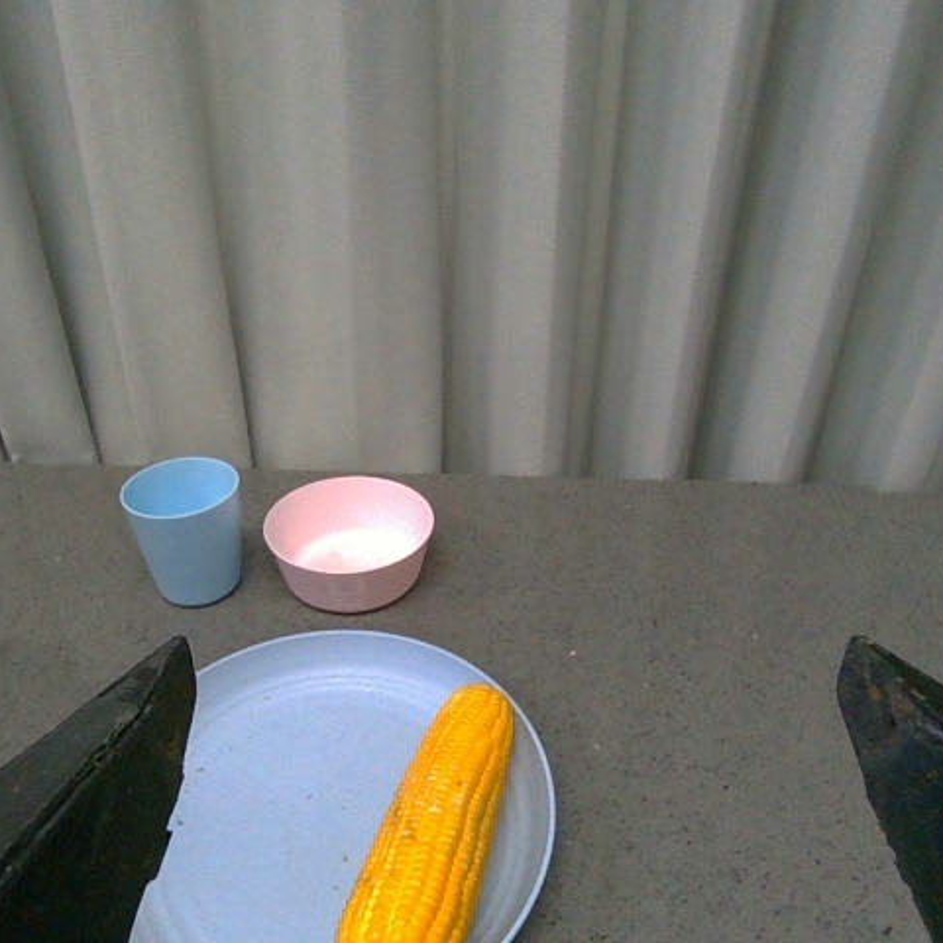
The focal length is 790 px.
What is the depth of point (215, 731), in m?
0.438
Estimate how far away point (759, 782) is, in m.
0.418
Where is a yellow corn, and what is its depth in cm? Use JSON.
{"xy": [417, 892], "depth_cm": 31.5}
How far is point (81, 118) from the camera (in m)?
0.546
